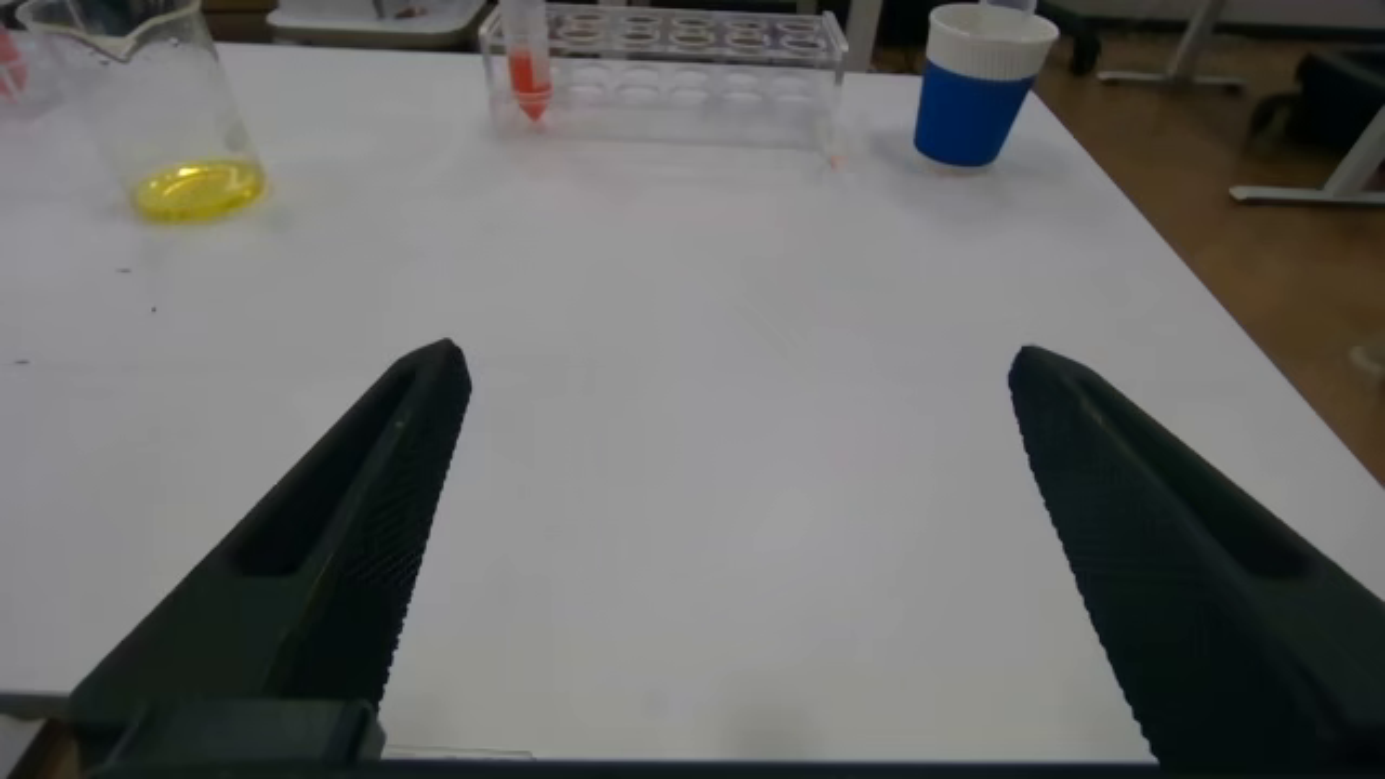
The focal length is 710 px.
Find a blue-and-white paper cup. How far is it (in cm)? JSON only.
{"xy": [987, 46], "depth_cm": 42.6}
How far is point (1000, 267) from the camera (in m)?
0.409
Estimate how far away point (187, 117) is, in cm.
37.9
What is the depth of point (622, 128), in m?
0.512
